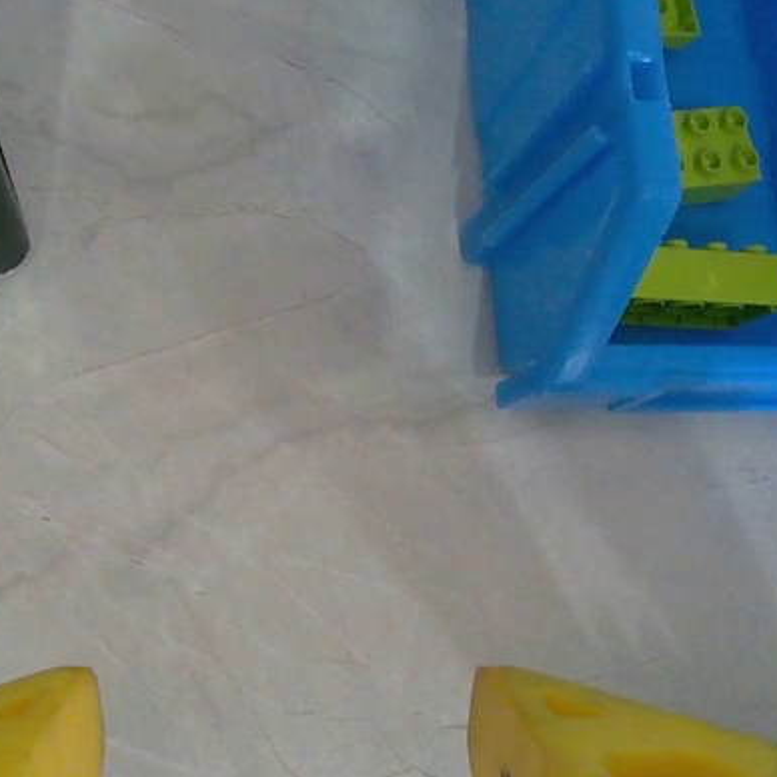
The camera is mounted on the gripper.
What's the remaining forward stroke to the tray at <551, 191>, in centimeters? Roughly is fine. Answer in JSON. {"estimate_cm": 17}
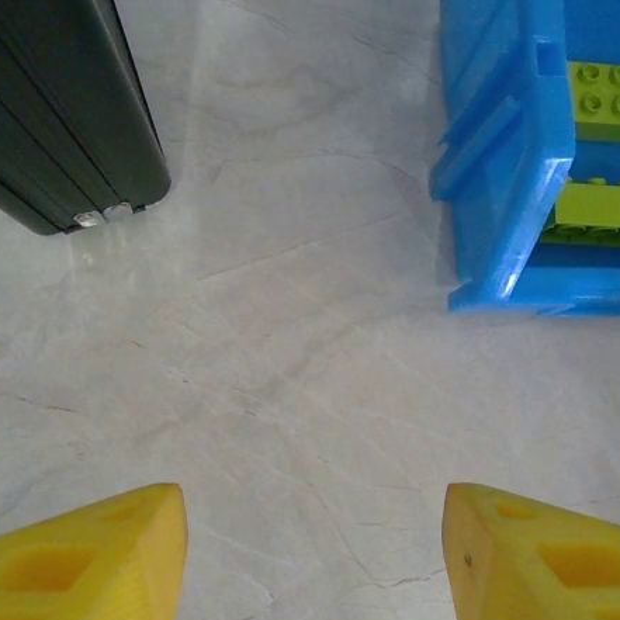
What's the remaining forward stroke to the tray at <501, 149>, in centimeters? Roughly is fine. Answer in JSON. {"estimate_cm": 13}
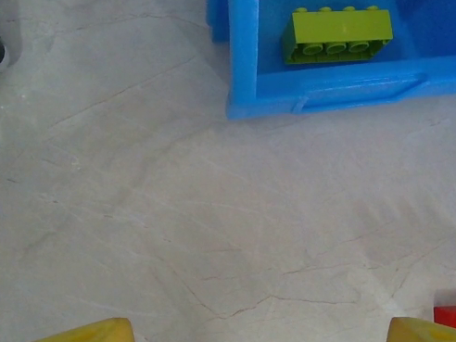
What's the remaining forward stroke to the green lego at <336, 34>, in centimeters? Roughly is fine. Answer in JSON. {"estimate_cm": 18}
